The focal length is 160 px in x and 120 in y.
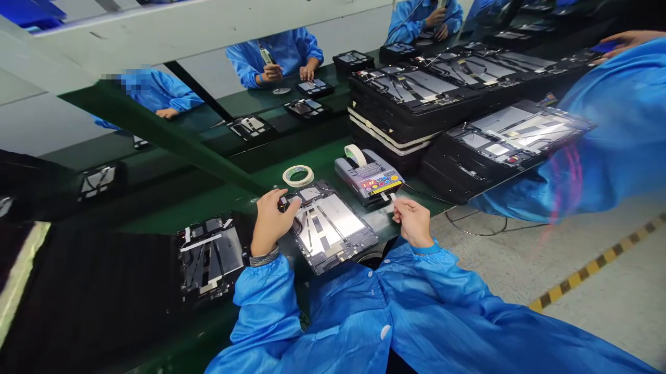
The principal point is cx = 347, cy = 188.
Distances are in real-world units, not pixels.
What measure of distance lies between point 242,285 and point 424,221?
1.229 feet

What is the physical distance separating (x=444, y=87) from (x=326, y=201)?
1.300 ft

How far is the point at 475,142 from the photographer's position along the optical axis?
316 millimetres

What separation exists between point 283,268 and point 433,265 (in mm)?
295

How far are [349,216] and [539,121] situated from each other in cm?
46.7

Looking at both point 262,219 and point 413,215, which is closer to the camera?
point 262,219

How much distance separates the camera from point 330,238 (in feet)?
1.125

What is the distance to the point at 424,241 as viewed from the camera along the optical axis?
1.094 feet

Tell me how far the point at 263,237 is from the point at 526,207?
0.953 metres

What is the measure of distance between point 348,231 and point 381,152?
29.9 cm

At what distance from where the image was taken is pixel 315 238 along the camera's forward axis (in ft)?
1.138

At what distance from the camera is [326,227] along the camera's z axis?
359 mm

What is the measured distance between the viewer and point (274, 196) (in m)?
0.353

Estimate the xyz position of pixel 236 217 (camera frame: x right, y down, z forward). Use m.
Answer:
(-0.306, 0.107, 0.448)

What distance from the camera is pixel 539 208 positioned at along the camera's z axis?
0.629 m

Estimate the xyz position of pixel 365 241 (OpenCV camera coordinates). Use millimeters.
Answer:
(36, 141, 329)

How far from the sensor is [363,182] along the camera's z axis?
378mm

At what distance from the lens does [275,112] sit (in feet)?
2.673

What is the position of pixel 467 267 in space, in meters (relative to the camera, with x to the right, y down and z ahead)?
(0.717, 0.628, 0.978)
